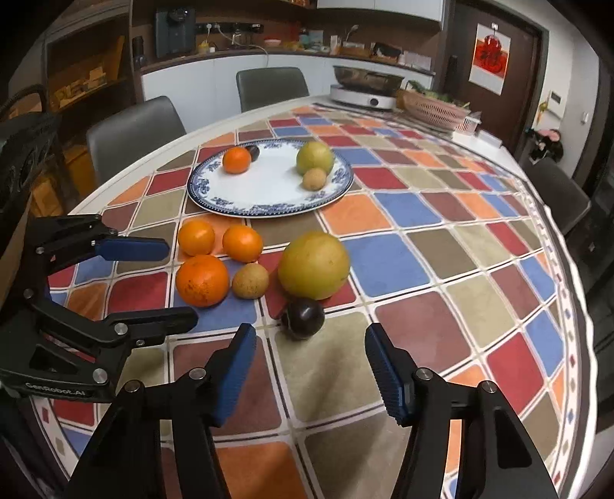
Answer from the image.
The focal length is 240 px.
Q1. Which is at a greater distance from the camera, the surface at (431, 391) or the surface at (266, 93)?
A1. the surface at (266, 93)

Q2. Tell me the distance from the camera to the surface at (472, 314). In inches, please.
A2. about 6.9 inches

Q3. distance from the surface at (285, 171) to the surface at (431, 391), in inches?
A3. about 12.2 inches

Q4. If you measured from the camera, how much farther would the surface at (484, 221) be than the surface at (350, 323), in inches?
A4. about 4.1 inches

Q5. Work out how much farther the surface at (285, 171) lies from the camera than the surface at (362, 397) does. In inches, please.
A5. about 7.0 inches

